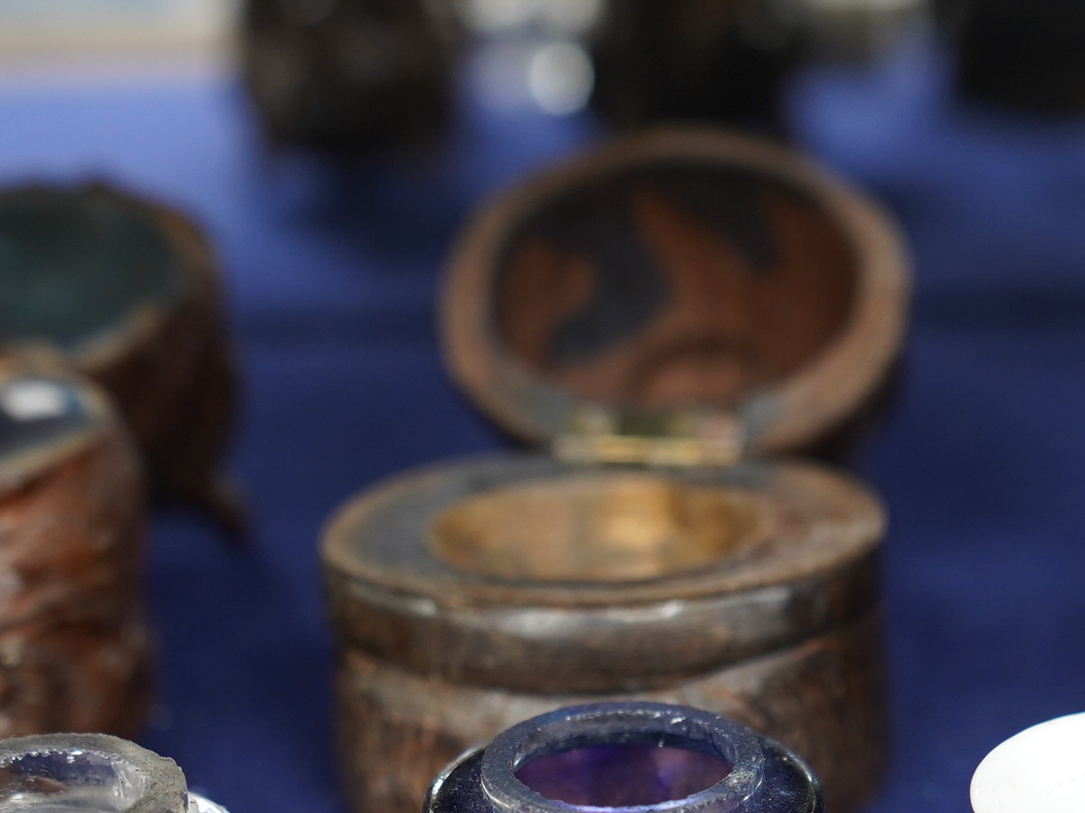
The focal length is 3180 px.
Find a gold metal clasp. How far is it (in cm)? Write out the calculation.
Position in the image: (652, 439)
Opposite edges: (557, 437), (742, 439)
Apparent size = √((742 − 557)² + (439 − 437)²) = 185 px
True size ≈ 2.0 cm
Depth = focal length × true size ÷ apparent size = 3180 × 2.0 ÷ 185 = 34.4 cm
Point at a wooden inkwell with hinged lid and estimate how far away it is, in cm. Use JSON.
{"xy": [636, 472], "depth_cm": 33.9}
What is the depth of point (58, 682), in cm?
32.2
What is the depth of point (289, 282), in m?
0.483
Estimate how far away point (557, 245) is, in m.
0.403
